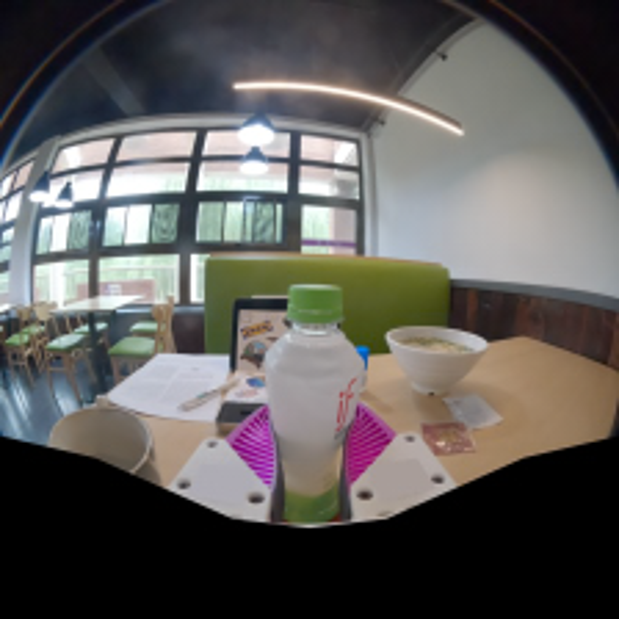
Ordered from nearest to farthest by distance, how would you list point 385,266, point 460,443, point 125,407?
1. point 460,443
2. point 125,407
3. point 385,266

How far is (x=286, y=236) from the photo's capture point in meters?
2.881

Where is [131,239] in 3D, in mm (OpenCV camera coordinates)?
(-2226, -868, 2301)

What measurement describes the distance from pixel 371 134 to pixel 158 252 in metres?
3.177

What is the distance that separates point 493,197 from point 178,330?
10.402ft

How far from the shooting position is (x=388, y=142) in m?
2.207

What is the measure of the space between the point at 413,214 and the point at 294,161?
1.727m

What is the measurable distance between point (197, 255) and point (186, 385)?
2654 mm

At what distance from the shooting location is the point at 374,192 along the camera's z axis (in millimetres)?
2736

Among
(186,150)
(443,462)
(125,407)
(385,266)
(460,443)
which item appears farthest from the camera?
(186,150)

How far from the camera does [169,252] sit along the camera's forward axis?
2525mm

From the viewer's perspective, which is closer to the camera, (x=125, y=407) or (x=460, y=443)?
(x=460, y=443)

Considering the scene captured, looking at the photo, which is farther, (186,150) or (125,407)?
(186,150)

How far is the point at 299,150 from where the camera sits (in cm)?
273.7

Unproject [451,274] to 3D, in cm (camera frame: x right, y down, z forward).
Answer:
(107.0, -25.4, 158.8)

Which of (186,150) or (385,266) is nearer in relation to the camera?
(385,266)

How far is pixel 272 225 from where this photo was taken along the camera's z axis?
9.292ft

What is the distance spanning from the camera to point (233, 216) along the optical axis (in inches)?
105.98

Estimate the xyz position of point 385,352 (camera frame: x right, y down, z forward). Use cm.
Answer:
(37.0, 21.3, 113.3)

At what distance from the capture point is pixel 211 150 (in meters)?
2.448

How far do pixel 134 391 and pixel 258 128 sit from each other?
186.5cm

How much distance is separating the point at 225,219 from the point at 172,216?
0.686 m

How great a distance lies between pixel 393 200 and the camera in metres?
2.322
